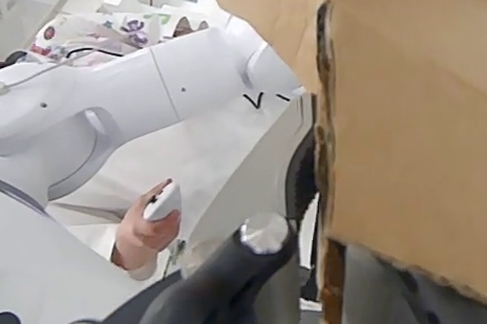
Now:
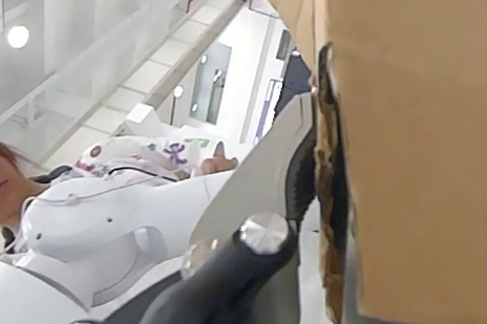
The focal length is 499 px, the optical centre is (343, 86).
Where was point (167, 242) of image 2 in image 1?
[119, 123]
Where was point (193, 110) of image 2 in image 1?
out of view
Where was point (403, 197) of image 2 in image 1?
moved
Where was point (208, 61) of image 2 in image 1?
out of view
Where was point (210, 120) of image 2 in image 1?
out of view
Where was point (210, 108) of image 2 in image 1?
out of view
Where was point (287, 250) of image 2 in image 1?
on the gripper
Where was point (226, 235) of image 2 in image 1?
on the gripper
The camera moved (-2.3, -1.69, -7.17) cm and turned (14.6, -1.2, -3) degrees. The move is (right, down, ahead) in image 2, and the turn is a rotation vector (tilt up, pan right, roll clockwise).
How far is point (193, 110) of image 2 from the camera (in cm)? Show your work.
In image 1: out of view, so can't triangulate
Depth by eye: about 618.6 cm
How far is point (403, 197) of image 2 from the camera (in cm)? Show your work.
In image 1: it moved, so can't triangulate
Depth by eye: about 7.0 cm
